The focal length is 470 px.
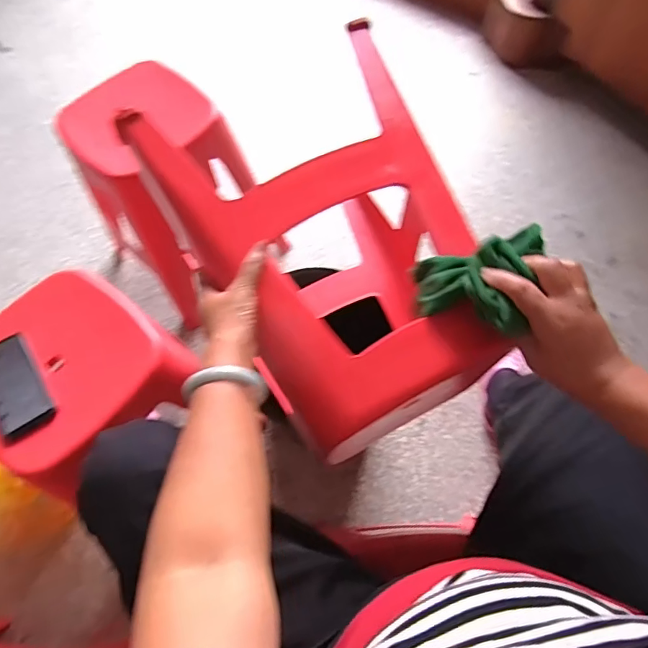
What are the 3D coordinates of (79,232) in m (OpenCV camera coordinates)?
(-0.723, -0.272, 1.404)

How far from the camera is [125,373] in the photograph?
2.362ft

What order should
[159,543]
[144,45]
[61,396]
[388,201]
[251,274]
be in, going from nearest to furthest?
1. [159,543]
2. [251,274]
3. [61,396]
4. [388,201]
5. [144,45]

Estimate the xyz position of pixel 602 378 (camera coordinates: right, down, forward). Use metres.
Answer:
(0.245, 0.048, 0.418)

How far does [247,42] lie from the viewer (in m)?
1.83

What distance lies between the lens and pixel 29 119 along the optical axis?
5.505 feet

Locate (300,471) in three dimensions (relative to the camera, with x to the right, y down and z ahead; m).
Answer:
(-0.052, 0.326, 1.050)

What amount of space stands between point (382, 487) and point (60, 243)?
120.5cm

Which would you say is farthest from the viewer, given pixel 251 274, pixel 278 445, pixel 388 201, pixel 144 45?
pixel 144 45

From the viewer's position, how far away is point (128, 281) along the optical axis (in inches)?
53.08

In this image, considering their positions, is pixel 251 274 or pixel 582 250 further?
pixel 582 250

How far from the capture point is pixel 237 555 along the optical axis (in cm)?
31.7

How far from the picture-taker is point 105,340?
735 millimetres

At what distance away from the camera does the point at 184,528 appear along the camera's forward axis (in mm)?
322

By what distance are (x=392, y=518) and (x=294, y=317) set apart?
683 mm

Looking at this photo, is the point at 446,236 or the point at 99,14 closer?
the point at 446,236

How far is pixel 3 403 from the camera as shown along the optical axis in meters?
0.70

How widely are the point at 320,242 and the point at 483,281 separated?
0.90m

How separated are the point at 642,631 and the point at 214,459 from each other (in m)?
0.28

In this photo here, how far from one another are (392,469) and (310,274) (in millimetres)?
494

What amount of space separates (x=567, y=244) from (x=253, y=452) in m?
1.25

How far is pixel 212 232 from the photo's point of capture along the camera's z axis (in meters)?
0.57

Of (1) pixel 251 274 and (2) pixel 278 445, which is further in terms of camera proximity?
(2) pixel 278 445
